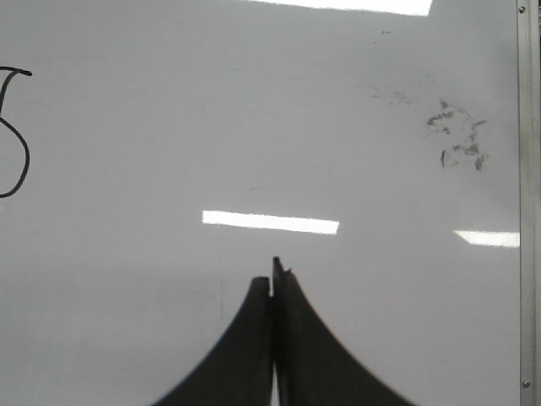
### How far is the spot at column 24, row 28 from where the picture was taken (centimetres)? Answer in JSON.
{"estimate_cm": 34.1}

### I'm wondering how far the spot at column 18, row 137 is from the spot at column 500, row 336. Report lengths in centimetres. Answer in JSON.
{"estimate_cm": 41.1}

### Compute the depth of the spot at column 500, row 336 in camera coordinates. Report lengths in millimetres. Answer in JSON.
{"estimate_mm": 332}

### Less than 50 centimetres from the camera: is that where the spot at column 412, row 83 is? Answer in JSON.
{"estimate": true}

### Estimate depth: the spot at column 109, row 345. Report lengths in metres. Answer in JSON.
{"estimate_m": 0.315}

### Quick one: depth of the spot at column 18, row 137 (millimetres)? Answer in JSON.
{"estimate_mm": 330}

